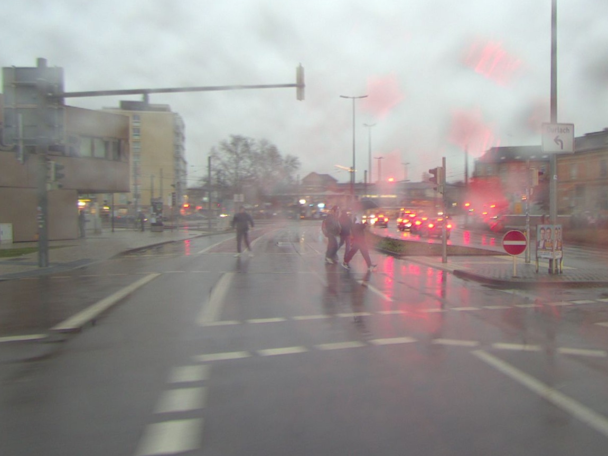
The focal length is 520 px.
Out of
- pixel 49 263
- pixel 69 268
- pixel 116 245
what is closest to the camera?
pixel 69 268

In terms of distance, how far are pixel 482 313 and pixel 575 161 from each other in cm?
466

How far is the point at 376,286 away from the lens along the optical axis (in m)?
70.4

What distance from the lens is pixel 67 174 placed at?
3108 centimetres

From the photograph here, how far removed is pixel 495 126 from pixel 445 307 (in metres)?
4.79

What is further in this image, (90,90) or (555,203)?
(90,90)

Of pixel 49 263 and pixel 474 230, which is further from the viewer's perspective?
pixel 49 263

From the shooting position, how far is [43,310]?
16523 mm

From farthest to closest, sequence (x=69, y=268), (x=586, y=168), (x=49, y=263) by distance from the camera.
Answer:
(x=49, y=263)
(x=69, y=268)
(x=586, y=168)

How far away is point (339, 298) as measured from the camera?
19.0 m

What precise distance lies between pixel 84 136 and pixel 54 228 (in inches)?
221

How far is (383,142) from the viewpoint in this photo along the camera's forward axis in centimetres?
6964

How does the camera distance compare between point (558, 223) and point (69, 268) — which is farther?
point (69, 268)

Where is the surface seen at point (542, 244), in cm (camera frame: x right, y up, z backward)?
(575, -38, -1220)

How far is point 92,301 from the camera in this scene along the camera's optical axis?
8.74 meters

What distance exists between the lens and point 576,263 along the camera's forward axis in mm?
13201

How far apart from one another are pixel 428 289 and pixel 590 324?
12.2ft

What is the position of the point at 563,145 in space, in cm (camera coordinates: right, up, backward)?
(689, 210, -1334)

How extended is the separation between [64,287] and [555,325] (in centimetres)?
1070

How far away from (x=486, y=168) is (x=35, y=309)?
1370 centimetres

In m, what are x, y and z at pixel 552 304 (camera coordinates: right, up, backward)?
(5.89, -1.73, -12.01)

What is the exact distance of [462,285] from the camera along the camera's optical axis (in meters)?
12.8

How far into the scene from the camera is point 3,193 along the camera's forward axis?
28173 millimetres
